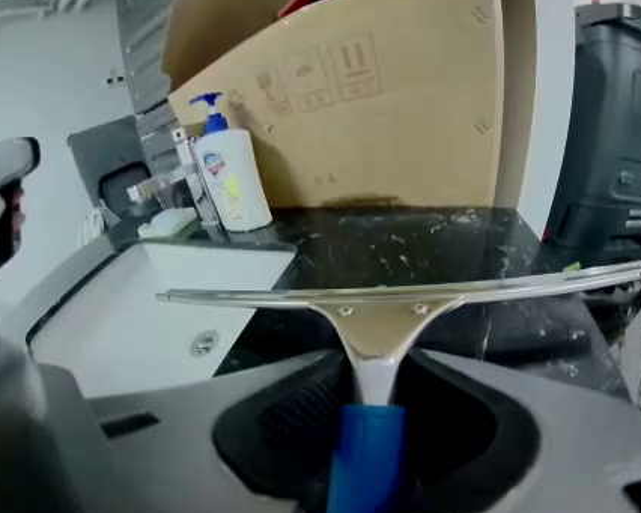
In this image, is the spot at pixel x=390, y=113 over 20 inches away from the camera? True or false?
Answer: false
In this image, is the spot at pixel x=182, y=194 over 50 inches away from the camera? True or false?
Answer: false
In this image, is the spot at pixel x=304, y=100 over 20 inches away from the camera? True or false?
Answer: false
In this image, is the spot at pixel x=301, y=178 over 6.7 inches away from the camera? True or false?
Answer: true
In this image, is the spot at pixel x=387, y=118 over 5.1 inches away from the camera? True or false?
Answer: true
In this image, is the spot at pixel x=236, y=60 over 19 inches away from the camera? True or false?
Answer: false
